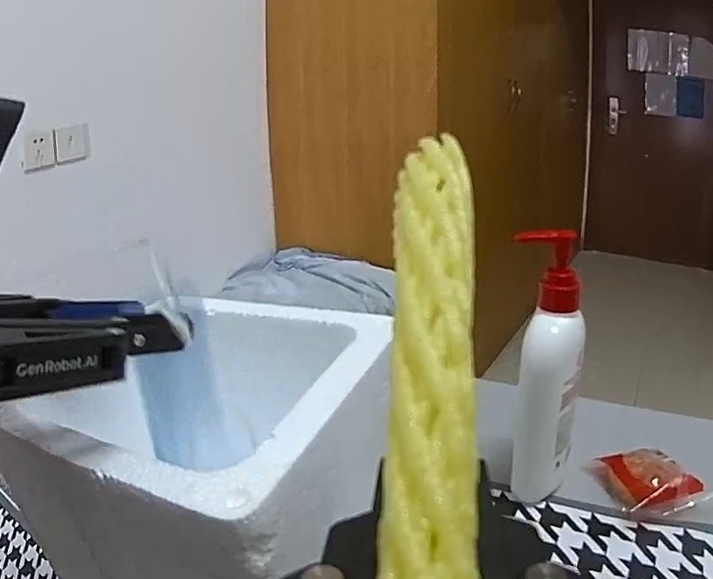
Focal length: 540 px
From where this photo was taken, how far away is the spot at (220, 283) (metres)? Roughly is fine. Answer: 1.62 m
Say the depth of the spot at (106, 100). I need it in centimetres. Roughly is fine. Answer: 117 cm
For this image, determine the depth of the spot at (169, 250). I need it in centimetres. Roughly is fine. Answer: 143 cm
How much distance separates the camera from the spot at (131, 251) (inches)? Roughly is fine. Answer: 52 in
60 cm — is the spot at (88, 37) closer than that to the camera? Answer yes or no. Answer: no
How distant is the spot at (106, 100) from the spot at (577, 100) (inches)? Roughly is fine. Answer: 111 in
